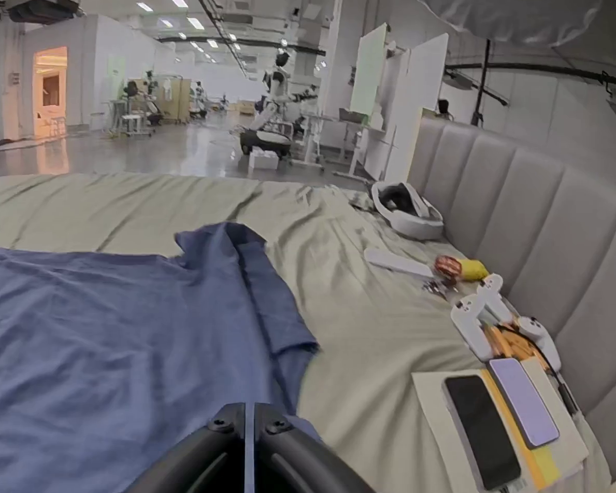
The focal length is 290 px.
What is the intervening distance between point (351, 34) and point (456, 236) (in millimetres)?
5687

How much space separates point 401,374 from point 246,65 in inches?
286.51

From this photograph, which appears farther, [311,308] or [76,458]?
[311,308]

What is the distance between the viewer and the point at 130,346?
0.285 meters

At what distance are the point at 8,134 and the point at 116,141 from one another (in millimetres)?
3370

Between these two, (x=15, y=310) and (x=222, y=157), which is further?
(x=222, y=157)

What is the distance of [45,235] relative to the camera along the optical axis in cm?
44.2

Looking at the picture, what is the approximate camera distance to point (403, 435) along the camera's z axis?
0.268 meters

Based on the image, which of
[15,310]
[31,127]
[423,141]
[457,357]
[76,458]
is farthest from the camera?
[31,127]

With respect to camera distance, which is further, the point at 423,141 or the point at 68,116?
the point at 68,116

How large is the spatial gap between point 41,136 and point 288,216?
733.9cm

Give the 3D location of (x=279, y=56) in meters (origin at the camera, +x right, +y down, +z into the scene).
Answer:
(-0.269, -2.651, 3.599)

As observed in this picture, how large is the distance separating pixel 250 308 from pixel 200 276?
109 millimetres

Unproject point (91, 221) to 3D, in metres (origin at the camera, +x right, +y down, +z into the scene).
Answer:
(-0.468, -0.070, 0.531)

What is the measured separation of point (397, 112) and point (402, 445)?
3.598m

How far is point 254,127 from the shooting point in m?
3.968

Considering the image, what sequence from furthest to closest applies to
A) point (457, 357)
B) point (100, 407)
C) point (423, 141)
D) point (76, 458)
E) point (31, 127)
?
point (31, 127) → point (423, 141) → point (457, 357) → point (100, 407) → point (76, 458)

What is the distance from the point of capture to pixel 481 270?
25.27 inches

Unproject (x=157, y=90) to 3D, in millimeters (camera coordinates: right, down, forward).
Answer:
(-3194, -3688, 5564)

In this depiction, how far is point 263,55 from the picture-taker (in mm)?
5920

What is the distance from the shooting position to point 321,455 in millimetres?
65

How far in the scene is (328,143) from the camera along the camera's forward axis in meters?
5.253

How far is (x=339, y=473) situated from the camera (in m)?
0.058
